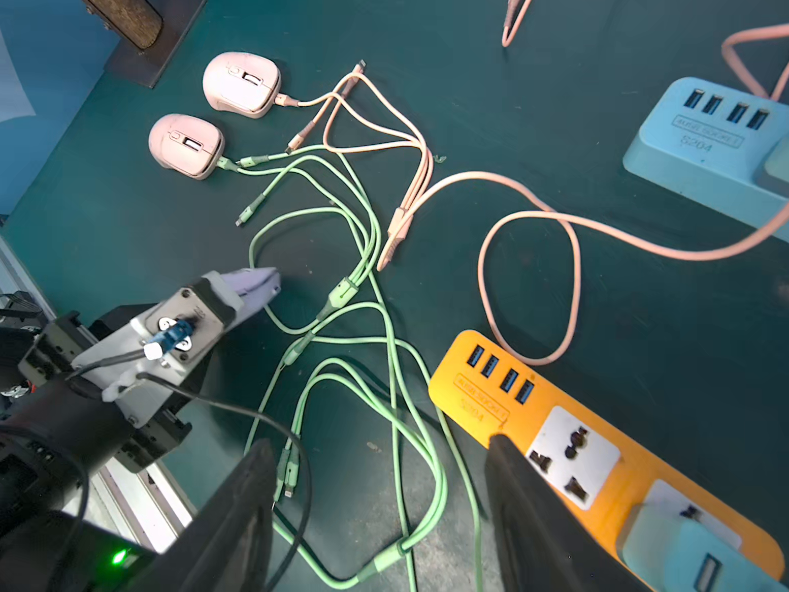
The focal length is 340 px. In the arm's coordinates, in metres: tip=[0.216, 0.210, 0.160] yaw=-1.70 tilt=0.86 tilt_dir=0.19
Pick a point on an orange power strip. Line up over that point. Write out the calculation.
Orange power strip: at (565, 445)
Where the gripper would land: (449, 428)
Gap right in the image ~ 0.065 m
Gap up in the image ~ -0.005 m
Image right, in the arm's axes = (cos(yaw), sin(yaw)) = (cos(-1.70), sin(-1.70)) = (-0.129, -0.992)
Image up, in the arm's axes = (-sin(yaw), cos(yaw)) = (0.992, -0.129)
Move = gap right * image right + gap up * image up = 0.065 * (-0.129, -0.992) + (-0.005) * (0.992, -0.129) = (-0.013, -0.064) m
Target = tip + move = (0.216, 0.210) + (-0.013, -0.064) = (0.203, 0.146) m
Distance to move = sqrt((-0.013)**2 + (-0.064)**2) = 0.065 m
Lined up before the move (within 0.02 m)? 0.065 >= 0.02, so no
